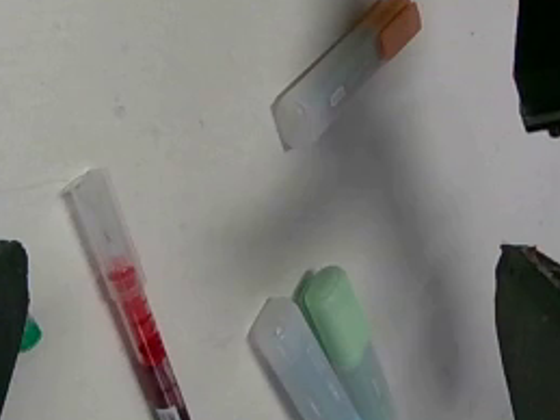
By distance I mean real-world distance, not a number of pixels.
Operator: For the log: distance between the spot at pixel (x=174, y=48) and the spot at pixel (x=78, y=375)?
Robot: 0.11 metres
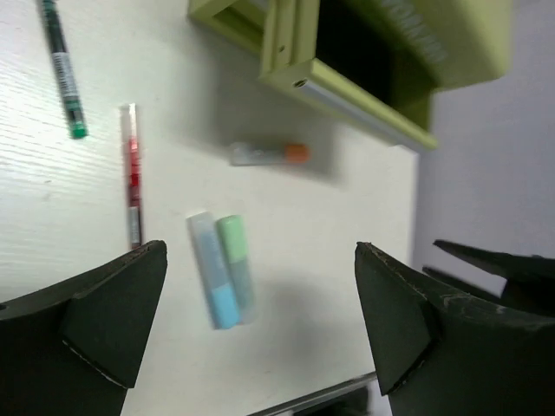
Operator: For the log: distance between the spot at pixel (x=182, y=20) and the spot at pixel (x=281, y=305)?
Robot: 0.32 metres
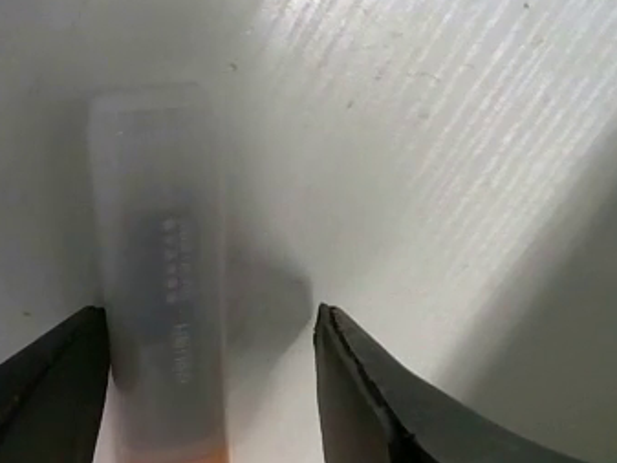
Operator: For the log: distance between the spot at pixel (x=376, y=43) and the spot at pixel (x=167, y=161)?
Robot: 0.04 metres
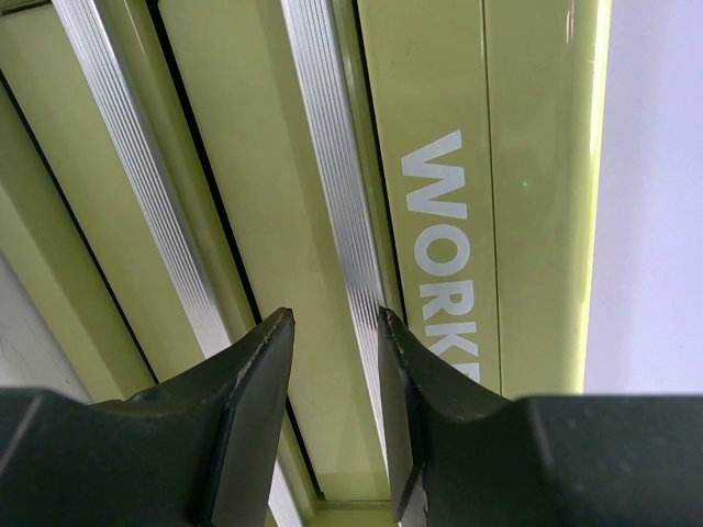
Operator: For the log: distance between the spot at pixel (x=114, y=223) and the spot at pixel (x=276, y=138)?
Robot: 0.07 metres
